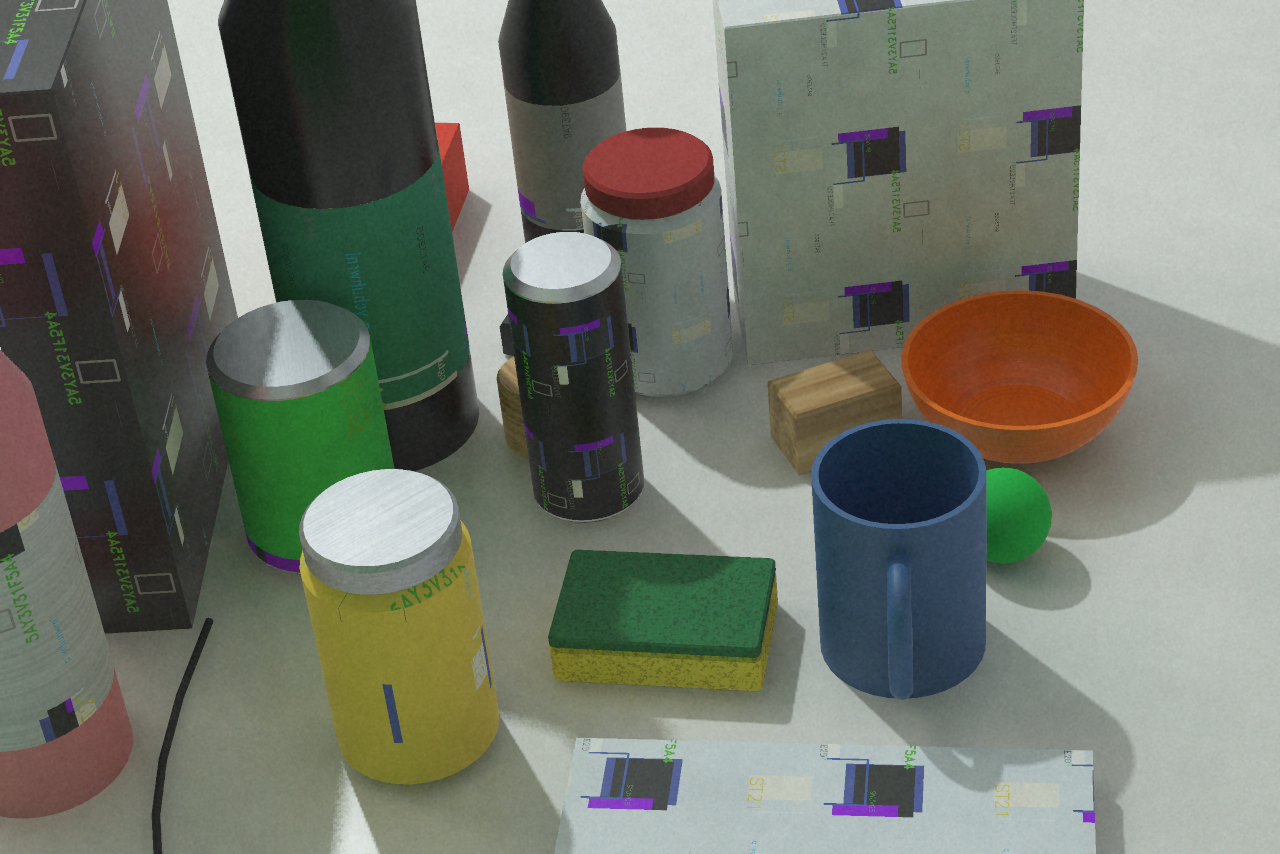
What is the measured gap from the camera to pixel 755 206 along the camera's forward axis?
3.979ft

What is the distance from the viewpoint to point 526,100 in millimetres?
1268

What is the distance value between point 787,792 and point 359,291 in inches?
12.49

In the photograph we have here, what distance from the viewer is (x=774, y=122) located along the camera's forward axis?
3.888ft

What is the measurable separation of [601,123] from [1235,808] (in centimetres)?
48.3

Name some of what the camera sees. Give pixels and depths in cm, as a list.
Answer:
- ball (1014,515): 110.9 cm
- mug (900,575): 101.2 cm

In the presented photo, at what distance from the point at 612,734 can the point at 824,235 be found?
0.952ft

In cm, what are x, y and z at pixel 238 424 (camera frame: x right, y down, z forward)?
(-17.9, -0.1, 112.0)

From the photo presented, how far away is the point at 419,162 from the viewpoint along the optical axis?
114.1cm

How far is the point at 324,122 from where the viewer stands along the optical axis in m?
1.10

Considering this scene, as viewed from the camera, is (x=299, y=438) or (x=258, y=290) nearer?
(x=299, y=438)

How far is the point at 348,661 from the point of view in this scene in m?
1.01

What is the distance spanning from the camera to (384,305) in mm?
1165

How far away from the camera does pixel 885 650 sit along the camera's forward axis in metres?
1.06

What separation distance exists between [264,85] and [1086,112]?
0.54 metres

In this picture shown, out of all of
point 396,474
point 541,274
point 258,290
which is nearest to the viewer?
point 396,474

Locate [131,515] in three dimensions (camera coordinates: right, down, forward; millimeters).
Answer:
(-223, 39, 1106)

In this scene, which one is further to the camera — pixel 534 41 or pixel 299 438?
pixel 534 41
